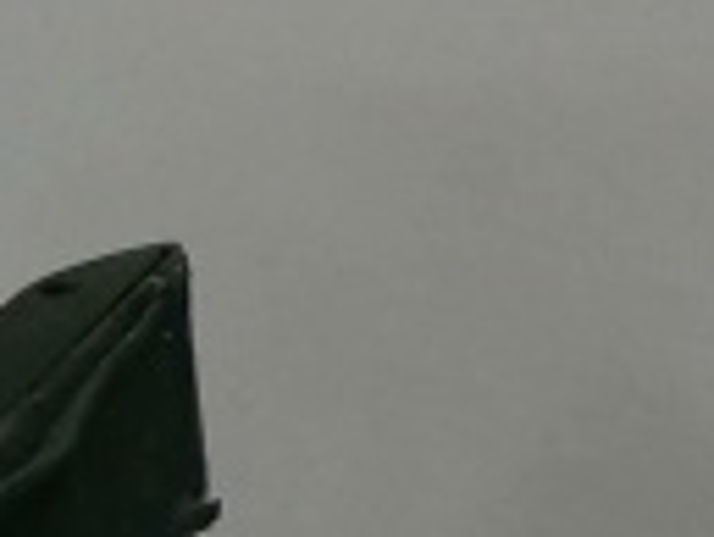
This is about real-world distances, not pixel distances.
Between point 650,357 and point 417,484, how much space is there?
3.3 centimetres

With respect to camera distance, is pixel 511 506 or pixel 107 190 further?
pixel 107 190

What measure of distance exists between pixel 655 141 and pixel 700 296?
0.027m

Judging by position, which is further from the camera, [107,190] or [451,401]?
[107,190]

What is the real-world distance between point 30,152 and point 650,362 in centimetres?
9.5

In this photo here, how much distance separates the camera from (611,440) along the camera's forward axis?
0.142 m

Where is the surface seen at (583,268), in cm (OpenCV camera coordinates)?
(3.0, 0.0, 15.6)

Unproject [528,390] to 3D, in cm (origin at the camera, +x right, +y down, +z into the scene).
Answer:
(2.1, 1.5, 14.8)

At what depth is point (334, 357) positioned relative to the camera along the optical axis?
0.156m

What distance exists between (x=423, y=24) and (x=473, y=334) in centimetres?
5.7

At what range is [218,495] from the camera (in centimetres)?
14.7

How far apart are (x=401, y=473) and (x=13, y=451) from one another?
0.249 feet

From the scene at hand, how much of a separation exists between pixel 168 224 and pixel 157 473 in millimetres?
84

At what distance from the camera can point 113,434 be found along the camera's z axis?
0.276ft

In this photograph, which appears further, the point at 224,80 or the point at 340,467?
the point at 224,80

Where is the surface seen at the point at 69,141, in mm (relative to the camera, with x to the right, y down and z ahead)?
(-40, -19, 184)

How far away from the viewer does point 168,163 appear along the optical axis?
7.04 inches

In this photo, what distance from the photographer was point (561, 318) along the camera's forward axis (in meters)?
0.153

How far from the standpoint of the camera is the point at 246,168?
0.176 metres

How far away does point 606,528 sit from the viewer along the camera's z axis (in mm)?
136

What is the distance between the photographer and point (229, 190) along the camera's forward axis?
0.570 ft
